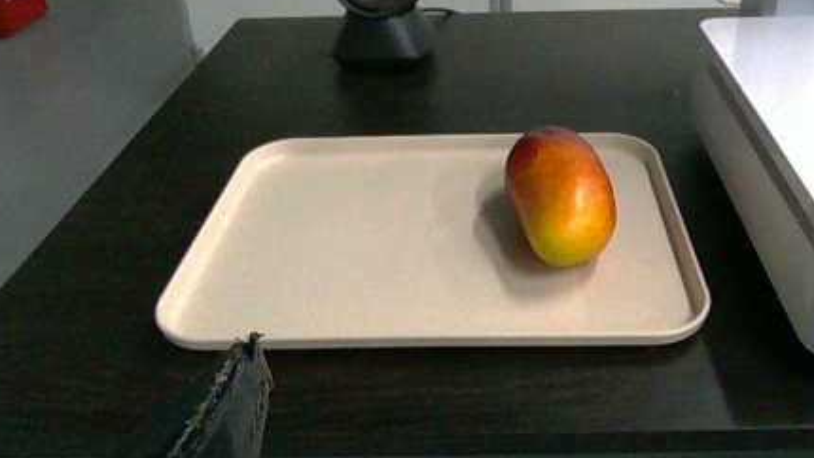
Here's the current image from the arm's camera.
> So, is the beige tray at (377, 241) currently right of my fingers?
no
> Is the gap between the gripper fingertips and the mango at (557, 184) larger than 780 millimetres, measured in a straight line?
no
